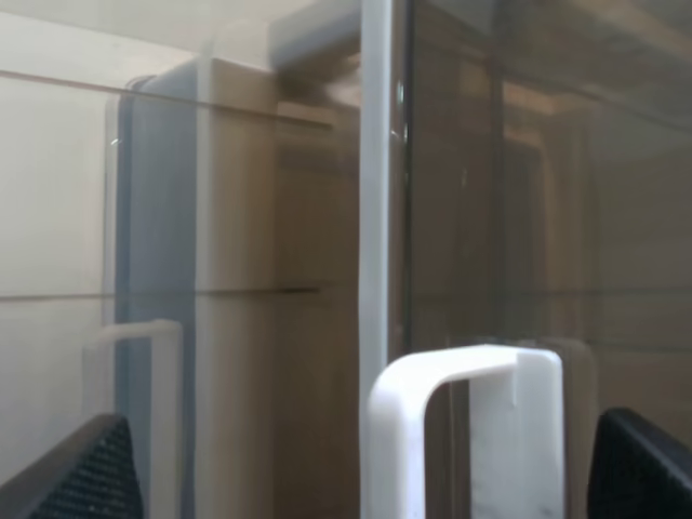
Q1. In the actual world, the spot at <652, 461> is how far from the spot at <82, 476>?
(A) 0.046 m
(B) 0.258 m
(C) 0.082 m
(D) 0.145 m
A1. C

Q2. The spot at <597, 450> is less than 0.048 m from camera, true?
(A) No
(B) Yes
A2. A

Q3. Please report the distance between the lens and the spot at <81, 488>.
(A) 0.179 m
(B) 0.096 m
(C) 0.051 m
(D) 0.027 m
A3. B

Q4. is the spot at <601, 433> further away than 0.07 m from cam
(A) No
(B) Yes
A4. B

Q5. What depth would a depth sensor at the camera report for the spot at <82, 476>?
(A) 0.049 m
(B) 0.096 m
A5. B

